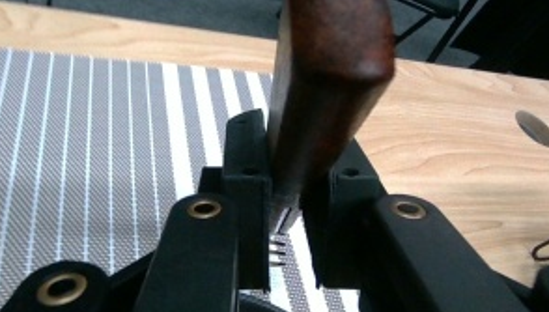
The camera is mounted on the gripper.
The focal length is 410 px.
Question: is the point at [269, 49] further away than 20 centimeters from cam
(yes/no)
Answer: Yes

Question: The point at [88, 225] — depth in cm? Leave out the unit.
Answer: 21.0

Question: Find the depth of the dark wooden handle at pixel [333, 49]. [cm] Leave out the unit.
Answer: 4.9

